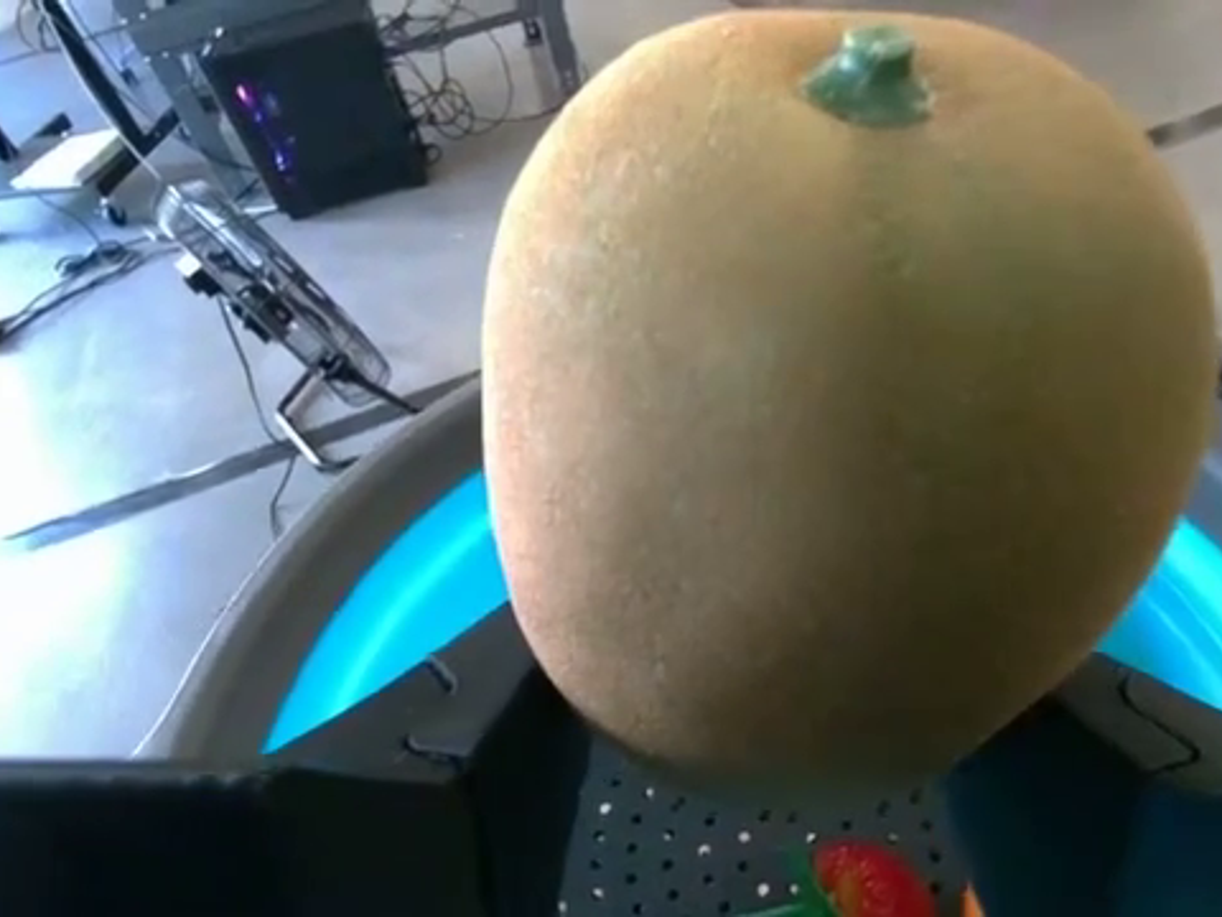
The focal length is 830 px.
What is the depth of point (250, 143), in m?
2.345
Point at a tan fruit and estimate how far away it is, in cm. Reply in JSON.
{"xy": [843, 383], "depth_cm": 5.7}
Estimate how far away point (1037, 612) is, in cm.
6.3
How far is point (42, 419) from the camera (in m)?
2.005
